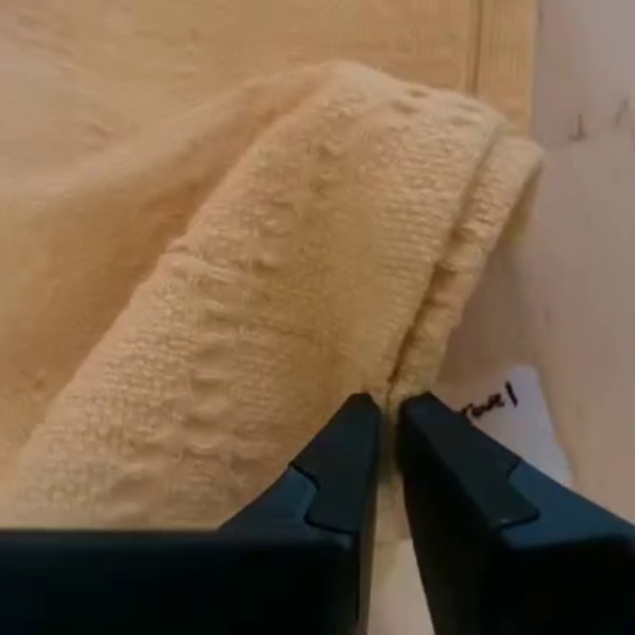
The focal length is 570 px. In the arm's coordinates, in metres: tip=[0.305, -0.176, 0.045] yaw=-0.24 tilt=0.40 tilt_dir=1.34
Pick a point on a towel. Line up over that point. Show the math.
Towel: pixel (276, 318)
Where the gripper would land: (371, 401)
Offset right in the image ≈ -0.021 m
Offset up in the image ≈ 0.021 m
Image right, in the arm's axes = (cos(yaw), sin(yaw)) = (cos(-0.24), sin(-0.24)) = (0.971, -0.238)
Image up, in the arm's axes = (-sin(yaw), cos(yaw)) = (0.238, 0.971)
Move = offset right × image right + offset up × image up = -0.021 × (0.971, -0.238) + 0.021 × (0.238, 0.971) = (-0.015, 0.025) m
Goal = tip + move = (0.305, -0.176) + (-0.015, 0.025) = (0.290, -0.151) m
Distance to move = √((-0.015)² + 0.025²) = 0.029 m
Lined up before the move (within 0.02 m)? 0.029 ≥ 0.02, so no
